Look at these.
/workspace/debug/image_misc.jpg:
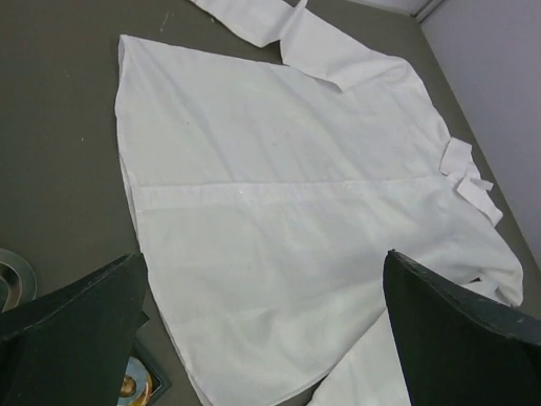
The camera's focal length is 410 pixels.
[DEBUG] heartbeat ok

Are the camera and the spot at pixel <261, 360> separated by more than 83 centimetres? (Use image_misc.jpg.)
no
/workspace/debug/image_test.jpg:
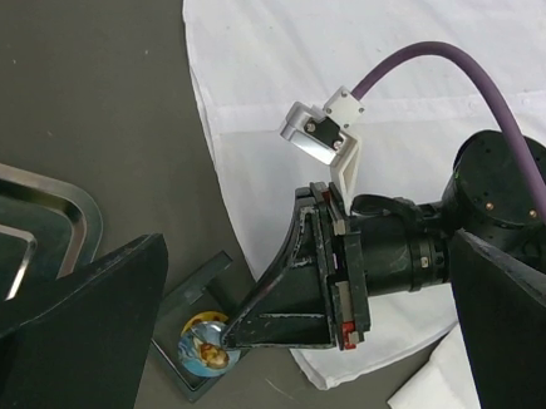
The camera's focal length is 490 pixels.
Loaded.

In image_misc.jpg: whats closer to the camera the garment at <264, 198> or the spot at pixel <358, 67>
the garment at <264, 198>
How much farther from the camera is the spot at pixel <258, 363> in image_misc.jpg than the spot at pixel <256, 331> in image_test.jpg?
8.5 centimetres
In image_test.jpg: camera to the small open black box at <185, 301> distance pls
35.8 centimetres
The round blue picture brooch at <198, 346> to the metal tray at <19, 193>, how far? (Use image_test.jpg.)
17.4 centimetres
